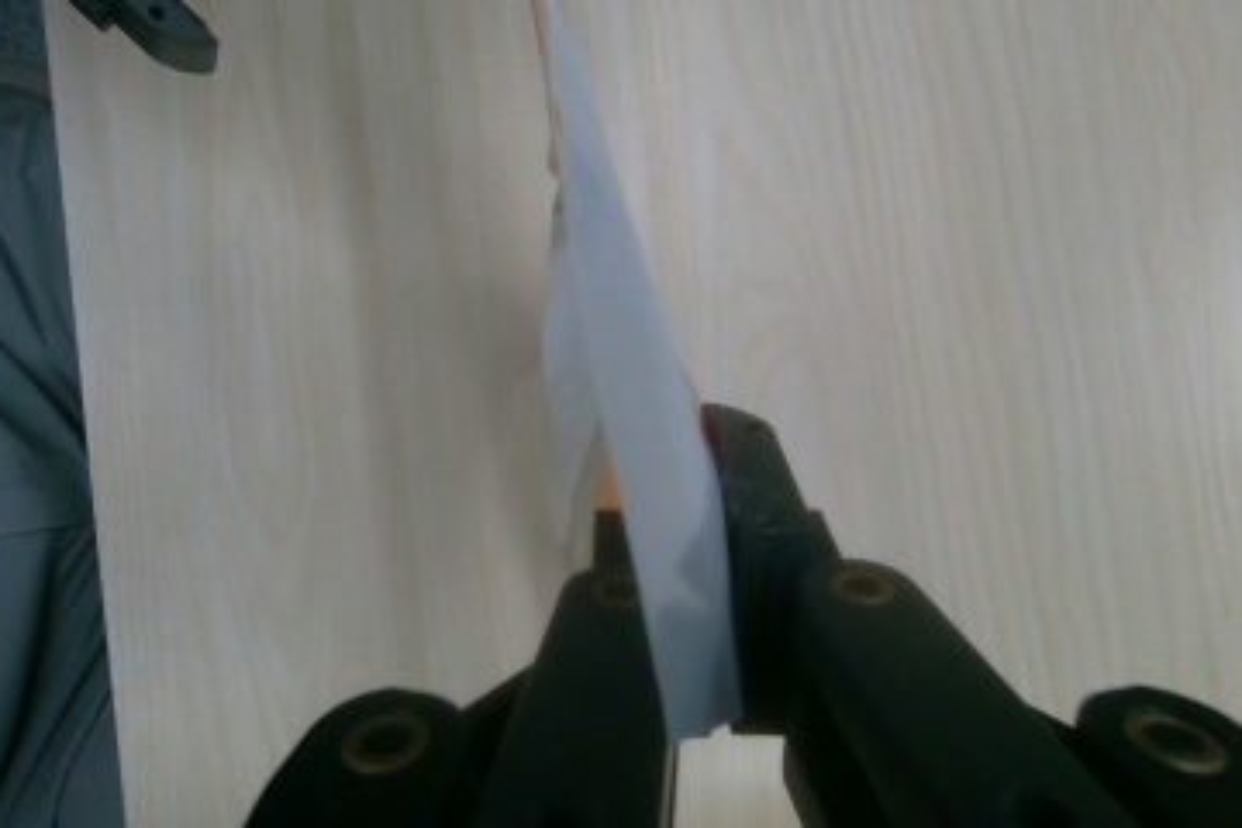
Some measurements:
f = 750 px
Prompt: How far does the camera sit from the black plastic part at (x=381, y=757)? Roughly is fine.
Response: 71 millimetres

